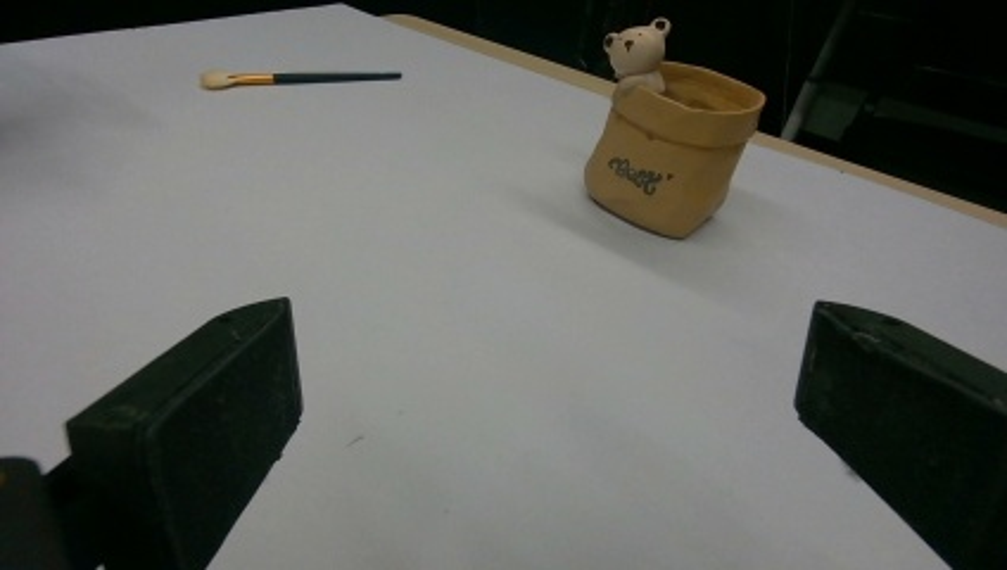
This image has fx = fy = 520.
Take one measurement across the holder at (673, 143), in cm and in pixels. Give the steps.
Physical size ~ 10.0 cm
Edge pixels: (619, 218), (690, 65)
Size in the image = sqrt((690 - 619)**2 + (218 - 65)**2) = 169 px
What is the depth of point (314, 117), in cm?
38.9
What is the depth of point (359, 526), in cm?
16.2
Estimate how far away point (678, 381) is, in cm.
21.9
